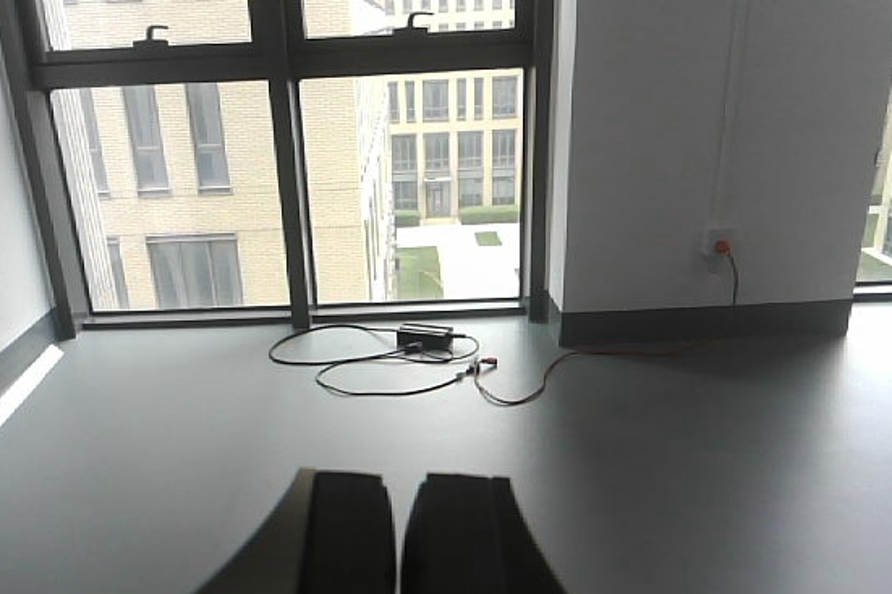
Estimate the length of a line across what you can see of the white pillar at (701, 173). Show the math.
Real size ≈ 96.0 cm
Edges: (554, 173), (873, 173)
Size in the image = 873 - 554 = 319 px
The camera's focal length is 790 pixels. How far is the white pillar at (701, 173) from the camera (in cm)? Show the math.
Distance = focal length * real size / size in the image = 790 * 96.0 / 319 = 237.7 cm
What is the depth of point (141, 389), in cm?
243.5
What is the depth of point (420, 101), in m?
2.833
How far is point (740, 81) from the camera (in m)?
2.292
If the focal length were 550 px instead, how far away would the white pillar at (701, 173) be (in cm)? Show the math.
Distance = focal length * real size / size in the image = 550 * 96.0 / 319 = 165.5 cm
